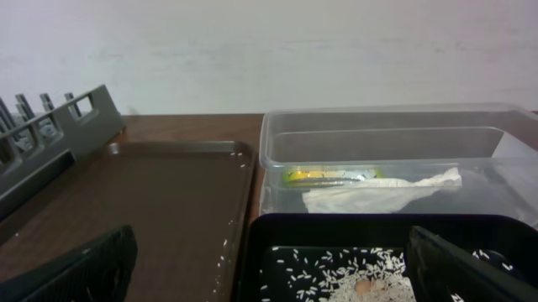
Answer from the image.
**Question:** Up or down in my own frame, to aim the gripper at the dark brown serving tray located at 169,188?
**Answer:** Down

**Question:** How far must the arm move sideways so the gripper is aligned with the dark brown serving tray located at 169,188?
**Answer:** Left by 5.6 in

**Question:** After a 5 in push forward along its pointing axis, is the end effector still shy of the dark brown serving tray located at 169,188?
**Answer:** Yes

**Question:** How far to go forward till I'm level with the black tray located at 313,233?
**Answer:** 6.1 in

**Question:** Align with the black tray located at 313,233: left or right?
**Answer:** Right

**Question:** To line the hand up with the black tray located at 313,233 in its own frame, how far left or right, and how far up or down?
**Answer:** Right by 1.9 in, down by 5.1 in

